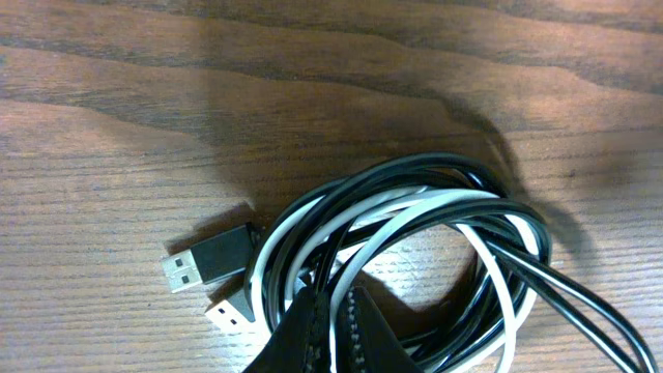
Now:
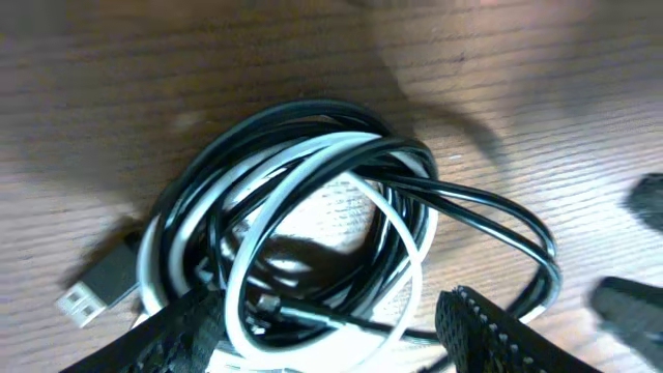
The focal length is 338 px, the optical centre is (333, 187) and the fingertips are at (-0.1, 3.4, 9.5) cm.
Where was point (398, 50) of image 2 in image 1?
[512, 165]
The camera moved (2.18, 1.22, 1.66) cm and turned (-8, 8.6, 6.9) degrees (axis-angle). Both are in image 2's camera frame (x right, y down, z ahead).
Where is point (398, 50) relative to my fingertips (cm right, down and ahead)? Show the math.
In image 1: (512, 165)
Lens distortion: small
With the camera's turn undone = (512, 165) rotated by (8, -8.6, -6.9) degrees = (448, 102)
Shift in y = 102 - 50 = 52 px
Pixels from centre = 102 - 187 = -85 px
Depth = (focal length · move down - pixels from centre · move ahead) / shift = (338 · 1.22 - (-85) · 1.66) / 52 = (412.36 - (-141.1)) / 52 = 553.46 / 52 = 10.6 cm
Right of the camera = (x - centre x) · depth / focal length = (398 - 333) · 10.6 / 338 = 2.0 cm
Down from the camera = (y - centre y) · depth / focal length = (50 - 187) · 10.6 / 338 = -4.3 cm
From the fingertips = (right, down, depth) - fingertips = (2.0, -4.3, 10.6) - (-0.1, 3.4, 9.5) = (2.1, -7.7, 1.1) cm
Would closing now pinch that exact spot? no
